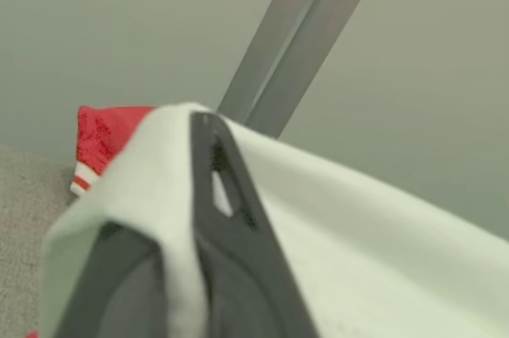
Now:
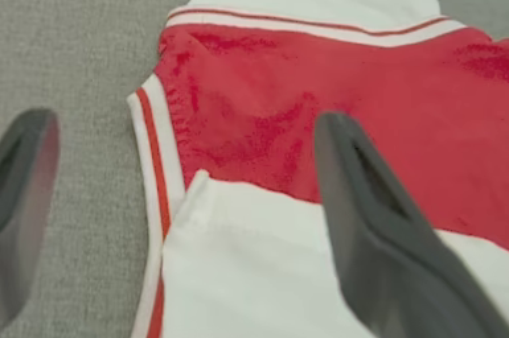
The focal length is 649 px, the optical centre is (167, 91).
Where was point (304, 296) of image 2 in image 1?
out of view
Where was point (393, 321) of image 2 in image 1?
on the gripper
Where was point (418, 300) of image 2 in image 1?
on the gripper
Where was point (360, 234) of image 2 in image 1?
on the gripper
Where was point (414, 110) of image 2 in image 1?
out of view
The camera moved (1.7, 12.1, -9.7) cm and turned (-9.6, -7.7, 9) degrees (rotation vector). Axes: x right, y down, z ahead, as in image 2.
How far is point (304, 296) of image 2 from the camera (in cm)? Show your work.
Same point in image 1: out of view, so can't triangulate
Estimated depth ~ 19.4 cm
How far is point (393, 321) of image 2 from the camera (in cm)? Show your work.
Same point in image 1: it moves with the camera, so can't triangulate
Estimated depth ~ 7.5 cm
